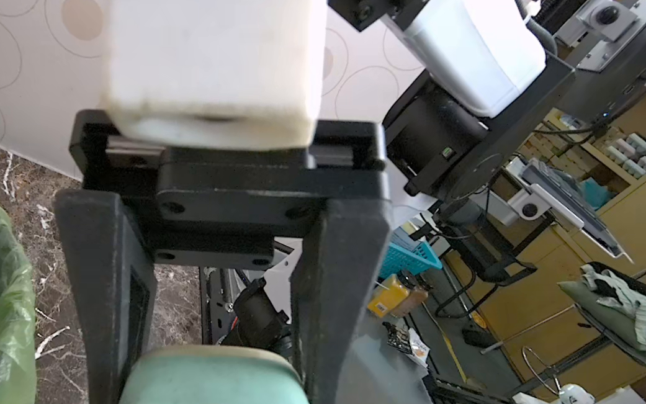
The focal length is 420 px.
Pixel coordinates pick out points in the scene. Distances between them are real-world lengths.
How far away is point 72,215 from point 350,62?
25.15 inches

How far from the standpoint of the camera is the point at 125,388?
0.340 feet

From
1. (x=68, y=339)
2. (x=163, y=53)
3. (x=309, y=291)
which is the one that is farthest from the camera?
(x=68, y=339)

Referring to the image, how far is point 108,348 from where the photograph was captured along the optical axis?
0.108 m

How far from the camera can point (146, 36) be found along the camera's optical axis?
5.4 cm

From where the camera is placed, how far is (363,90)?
73.7 cm

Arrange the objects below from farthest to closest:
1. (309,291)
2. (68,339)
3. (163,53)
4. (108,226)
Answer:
(68,339)
(309,291)
(108,226)
(163,53)

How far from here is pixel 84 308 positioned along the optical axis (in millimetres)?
108

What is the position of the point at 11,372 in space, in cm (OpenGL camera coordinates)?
(-13.7, -7.1, -15.3)

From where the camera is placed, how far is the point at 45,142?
625 millimetres

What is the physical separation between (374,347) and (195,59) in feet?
2.797

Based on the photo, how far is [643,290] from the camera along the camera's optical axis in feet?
8.265

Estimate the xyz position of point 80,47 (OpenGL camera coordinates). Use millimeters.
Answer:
(-356, 218, -568)

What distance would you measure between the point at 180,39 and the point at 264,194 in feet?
0.234

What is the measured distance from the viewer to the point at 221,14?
55 millimetres

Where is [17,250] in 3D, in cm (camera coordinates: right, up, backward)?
(-16.3, -2.3, -19.1)

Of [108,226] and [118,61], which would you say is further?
[108,226]

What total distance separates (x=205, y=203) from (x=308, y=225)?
0.117 feet

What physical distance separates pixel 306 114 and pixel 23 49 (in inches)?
26.69

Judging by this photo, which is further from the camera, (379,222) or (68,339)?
(68,339)

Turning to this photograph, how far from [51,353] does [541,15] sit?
2.620 feet

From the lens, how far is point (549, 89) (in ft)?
1.202
